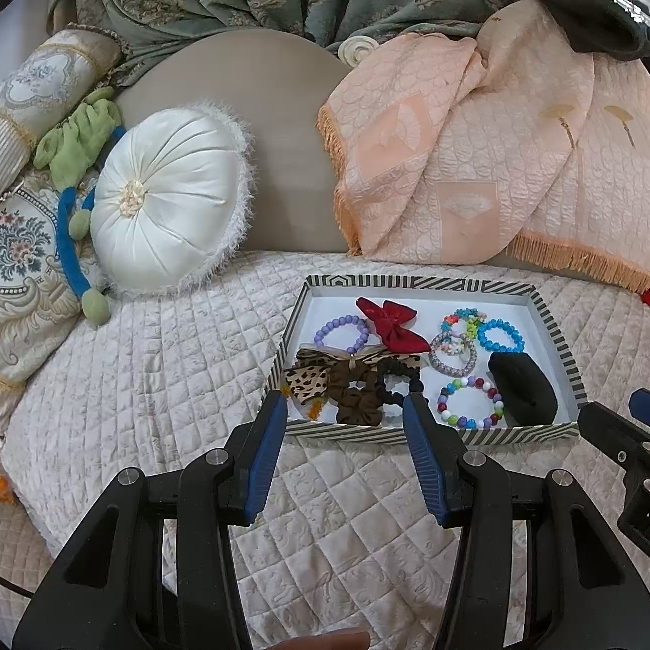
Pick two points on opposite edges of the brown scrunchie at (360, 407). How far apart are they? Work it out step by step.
Actual size ≈ 4.8 cm
Edge pixels: (327, 393), (375, 393)
Size in pixels = 375 − 327 = 48 px
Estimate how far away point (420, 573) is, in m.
0.174
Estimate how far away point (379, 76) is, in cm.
39.1
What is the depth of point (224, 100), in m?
0.444
